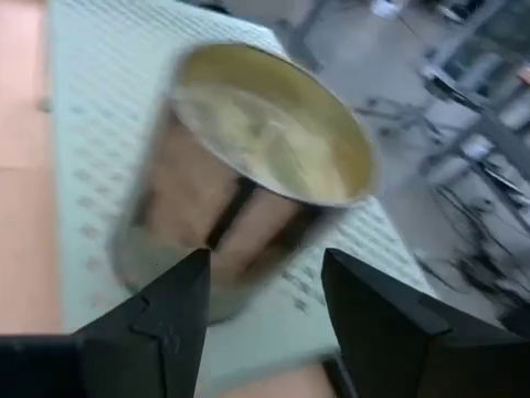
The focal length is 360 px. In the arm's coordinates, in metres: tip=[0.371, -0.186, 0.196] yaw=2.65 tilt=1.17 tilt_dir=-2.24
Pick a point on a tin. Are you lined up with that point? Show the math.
Tin: at (245, 178)
Spot straight below the gripper: (264, 261)
Offset right in the image ≈ -0.018 m
Offset up in the image ≈ 0.003 m
Image right, in the arm's axes = (cos(yaw), sin(yaw)) = (cos(2.65), sin(2.65)) = (-0.882, 0.472)
Image up, in the arm's axes = (-sin(yaw), cos(yaw)) = (-0.472, -0.882)
Move = offset right * image right + offset up * image up = -0.018 * (-0.882, 0.472) + 0.003 * (-0.472, -0.882) = (0.014, -0.011) m
New position = tip + move = (0.371, -0.186) + (0.014, -0.011) = (0.385, -0.197) m
Distance to move = sqrt(0.014^2 + (-0.011)^2) = 0.018 m
Lined up (within 0.02 m)? 0.018 < 0.02, so yes
